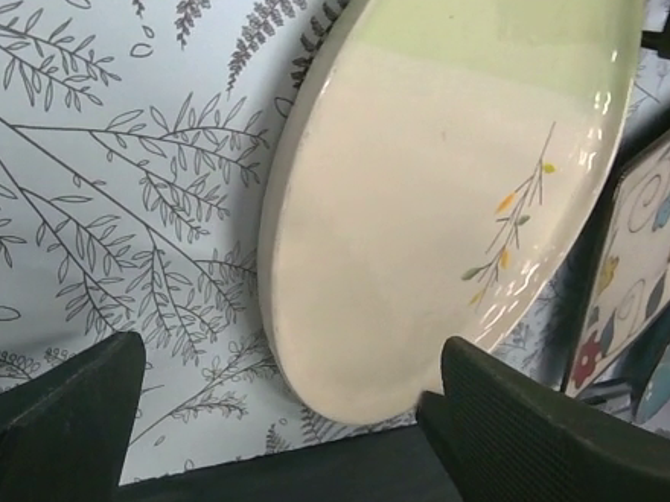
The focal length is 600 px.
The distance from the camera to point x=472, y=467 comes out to 121 mm.
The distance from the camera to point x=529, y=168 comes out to 266 mm.
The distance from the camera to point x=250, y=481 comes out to 236 mm.
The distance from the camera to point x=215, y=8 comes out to 139 mm.
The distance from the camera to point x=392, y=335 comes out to 252 mm.
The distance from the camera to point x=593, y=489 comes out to 73 mm.
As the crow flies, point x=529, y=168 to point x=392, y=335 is 94 mm.
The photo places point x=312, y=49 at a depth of 165 mm.
